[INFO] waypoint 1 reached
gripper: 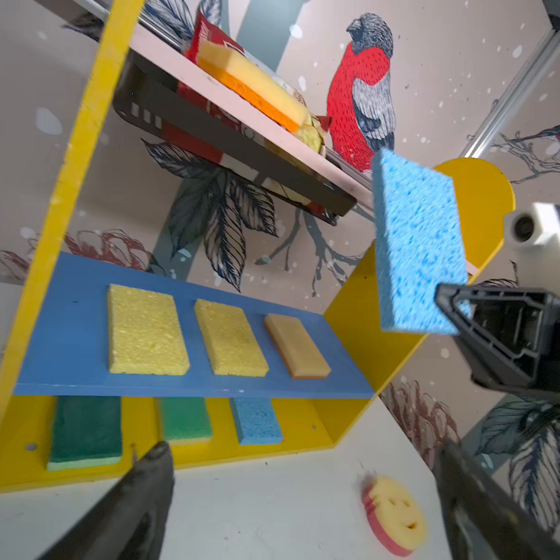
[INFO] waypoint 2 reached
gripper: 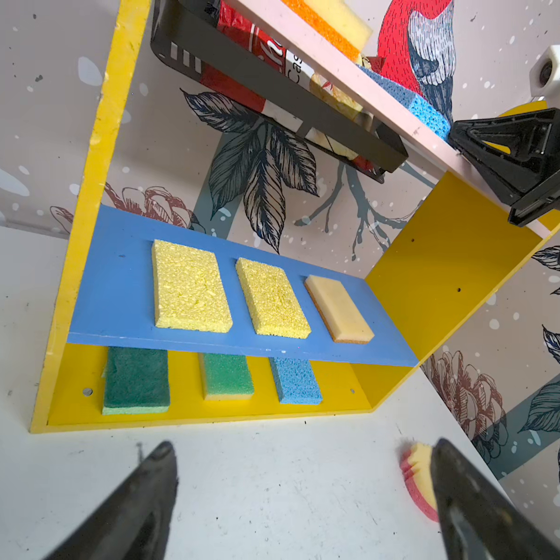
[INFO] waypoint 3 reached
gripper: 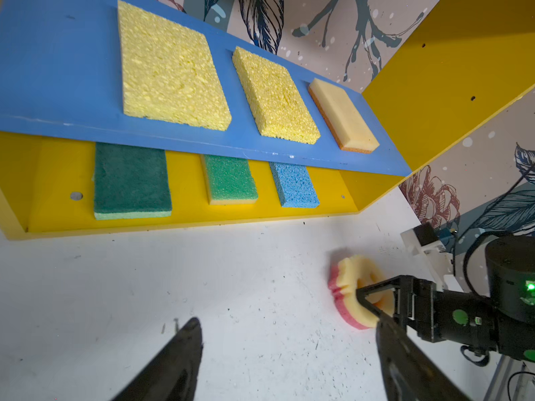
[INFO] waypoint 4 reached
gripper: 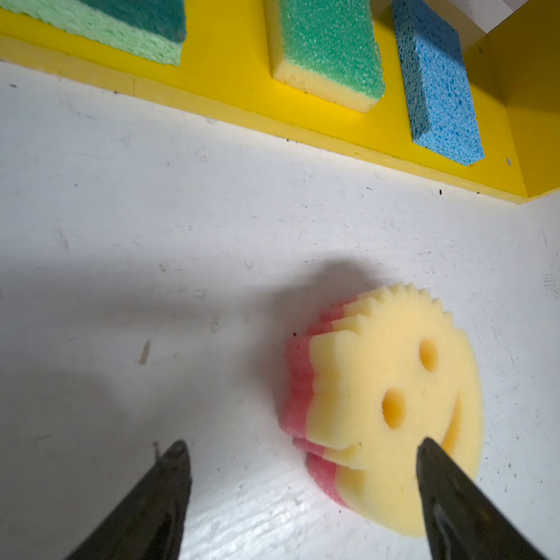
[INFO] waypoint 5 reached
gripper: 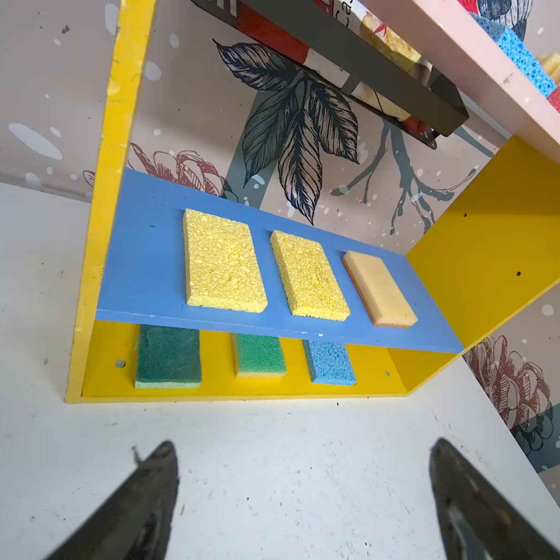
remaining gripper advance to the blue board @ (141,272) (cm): 19.2
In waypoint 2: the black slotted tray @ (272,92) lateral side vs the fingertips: left
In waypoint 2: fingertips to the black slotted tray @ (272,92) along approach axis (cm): 38.7
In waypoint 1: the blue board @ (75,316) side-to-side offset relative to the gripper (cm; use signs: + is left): 24.1
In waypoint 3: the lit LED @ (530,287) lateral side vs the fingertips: right
